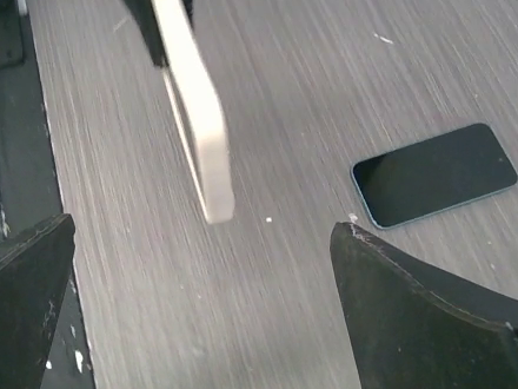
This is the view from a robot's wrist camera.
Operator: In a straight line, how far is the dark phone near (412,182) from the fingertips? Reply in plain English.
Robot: The dark phone near (412,182) sits 34.4 centimetres from the gripper's fingertips.
